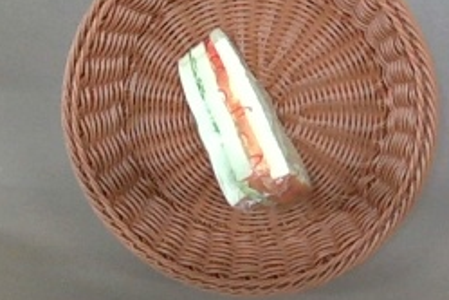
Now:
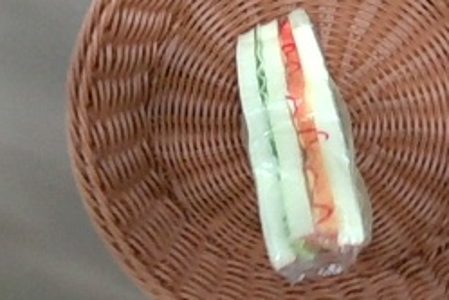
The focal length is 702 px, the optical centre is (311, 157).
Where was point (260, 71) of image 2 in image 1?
[197, 78]
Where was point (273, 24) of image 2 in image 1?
[200, 45]
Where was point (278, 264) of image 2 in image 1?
[233, 203]
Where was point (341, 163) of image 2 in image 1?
[264, 124]
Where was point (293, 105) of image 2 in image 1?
[223, 95]
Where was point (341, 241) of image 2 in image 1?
[274, 176]
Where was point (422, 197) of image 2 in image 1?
[346, 148]
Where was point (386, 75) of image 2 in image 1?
[293, 62]
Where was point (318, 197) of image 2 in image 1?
[251, 151]
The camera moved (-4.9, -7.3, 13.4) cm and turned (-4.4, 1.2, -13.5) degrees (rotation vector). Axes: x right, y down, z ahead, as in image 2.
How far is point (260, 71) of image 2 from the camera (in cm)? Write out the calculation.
Same point in image 1: (197, 78)
Lens distortion: small
Without the rotation = (197, 78) rotated by (4.4, -1.2, 13.5) degrees = (209, -4)
Disparity in y = -4 - 71 = -75 px
Pixels from centre = -4 - 157 = -161 px
Depth = (focal length * move down - pixels from centre * move ahead) / disparity = (702 * (-7.3) - (-161) * 13.4) / (-75) = (-5124.6 - (-2157.4)) / (-75) = -2967.2 / (-75) = 39.6 cm
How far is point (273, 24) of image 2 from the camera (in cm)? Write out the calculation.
Same point in image 1: (200, 45)
Lens distortion: small
Without the rotation = (200, 45) rotated by (4.4, -1.2, 13.5) degrees = (219, -36)
Disparity in y = -36 - 24 = -60 px
Pixels from centre = -36 - 157 = -193 px
Depth = (focal length * move down - pixels from centre * move ahead) / disparity = (702 * (-7.3) - (-193) * 13.4) / (-60) = (-5124.6 - (-2586.2)) / (-60) = -2538.4 / (-60) = 42.3 cm
